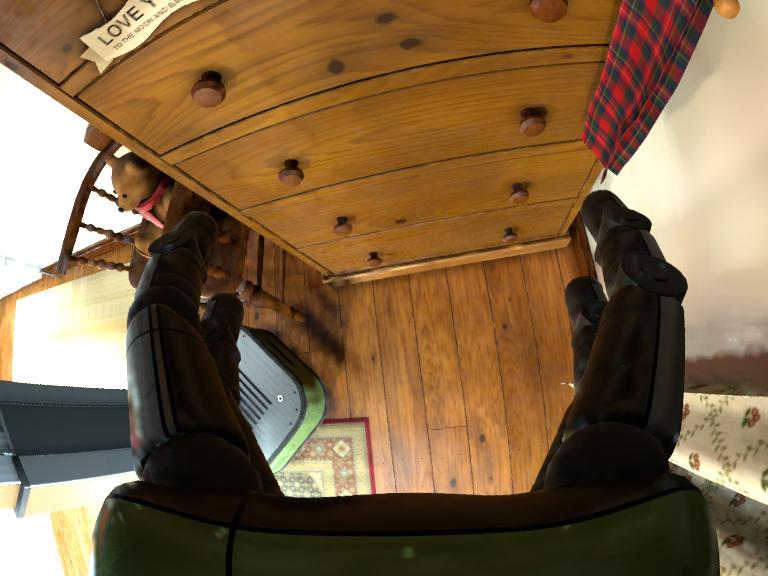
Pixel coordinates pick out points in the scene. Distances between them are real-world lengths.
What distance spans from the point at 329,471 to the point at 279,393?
394mm

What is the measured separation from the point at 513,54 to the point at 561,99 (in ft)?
0.474

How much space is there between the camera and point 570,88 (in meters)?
0.475

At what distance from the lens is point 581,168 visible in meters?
0.723

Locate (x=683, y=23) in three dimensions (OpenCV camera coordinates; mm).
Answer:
(264, -233, 199)

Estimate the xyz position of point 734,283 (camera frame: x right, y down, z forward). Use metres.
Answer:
(0.534, -0.007, 0.400)

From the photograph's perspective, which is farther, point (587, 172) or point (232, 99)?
point (587, 172)

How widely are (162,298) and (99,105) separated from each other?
0.519m

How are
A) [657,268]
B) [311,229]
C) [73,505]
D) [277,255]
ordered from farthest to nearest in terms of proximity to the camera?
[277,255] > [311,229] > [73,505] > [657,268]

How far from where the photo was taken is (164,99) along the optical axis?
40.7cm

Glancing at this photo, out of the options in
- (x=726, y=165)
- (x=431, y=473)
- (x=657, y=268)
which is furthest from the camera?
(x=431, y=473)

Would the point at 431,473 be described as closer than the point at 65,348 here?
Yes

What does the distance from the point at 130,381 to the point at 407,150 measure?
63.3 centimetres

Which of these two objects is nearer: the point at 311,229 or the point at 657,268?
the point at 657,268

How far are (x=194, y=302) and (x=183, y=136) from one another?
0.534 meters

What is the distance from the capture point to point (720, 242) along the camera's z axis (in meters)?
0.424

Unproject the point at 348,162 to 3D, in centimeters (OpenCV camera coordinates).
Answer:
(-6.3, -22.3, 64.6)

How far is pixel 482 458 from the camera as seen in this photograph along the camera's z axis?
3.749 ft

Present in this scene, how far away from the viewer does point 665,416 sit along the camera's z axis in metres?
0.041

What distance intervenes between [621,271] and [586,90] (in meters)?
0.571

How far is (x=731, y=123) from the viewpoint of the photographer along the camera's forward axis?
32.9cm

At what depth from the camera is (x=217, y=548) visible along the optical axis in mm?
28

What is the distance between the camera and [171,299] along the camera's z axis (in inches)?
3.06
